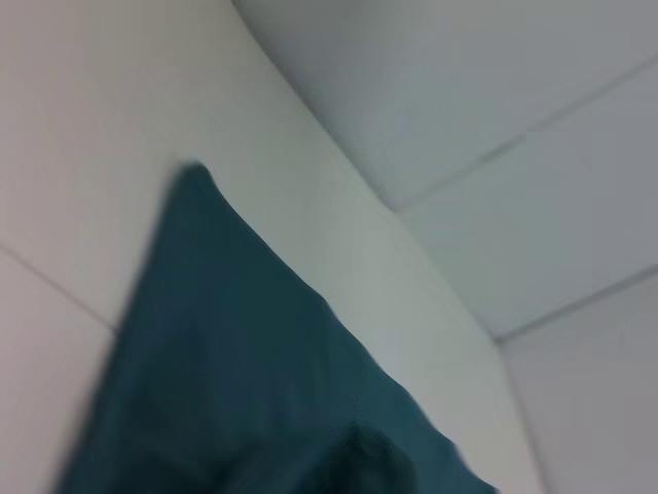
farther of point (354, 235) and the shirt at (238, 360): Point (354, 235)
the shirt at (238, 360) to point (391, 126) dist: 553 millimetres
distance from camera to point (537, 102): 848 millimetres
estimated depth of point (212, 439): 339 millimetres
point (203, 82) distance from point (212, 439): 362 millimetres
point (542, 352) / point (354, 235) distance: 524 millimetres
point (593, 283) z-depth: 1050 millimetres
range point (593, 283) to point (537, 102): 362 millimetres
